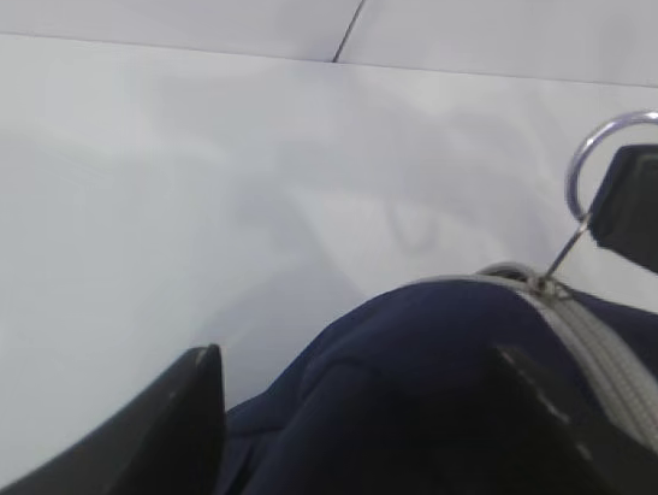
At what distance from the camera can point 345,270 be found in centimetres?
37.8

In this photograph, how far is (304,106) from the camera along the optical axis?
43.5cm

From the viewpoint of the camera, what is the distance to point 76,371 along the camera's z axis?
0.958ft

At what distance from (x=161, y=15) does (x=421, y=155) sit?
20.8 centimetres

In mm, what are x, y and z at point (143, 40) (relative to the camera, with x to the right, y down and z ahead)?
(-126, -140, 404)

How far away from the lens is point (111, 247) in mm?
330

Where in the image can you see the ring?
(614, 155)

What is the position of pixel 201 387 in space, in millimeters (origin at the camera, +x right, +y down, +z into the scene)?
(-22, 24, 103)

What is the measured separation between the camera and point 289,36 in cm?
42.8

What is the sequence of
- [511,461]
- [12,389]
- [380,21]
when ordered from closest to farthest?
1. [511,461]
2. [12,389]
3. [380,21]

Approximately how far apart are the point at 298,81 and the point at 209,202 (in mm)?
135

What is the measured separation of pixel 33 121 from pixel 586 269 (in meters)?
0.397

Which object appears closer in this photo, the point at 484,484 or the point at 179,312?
the point at 484,484

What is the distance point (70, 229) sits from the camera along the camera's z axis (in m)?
0.326

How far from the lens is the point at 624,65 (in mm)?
561

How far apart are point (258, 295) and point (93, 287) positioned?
8.8 cm

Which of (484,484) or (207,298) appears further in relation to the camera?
(207,298)

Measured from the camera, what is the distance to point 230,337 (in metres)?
0.327
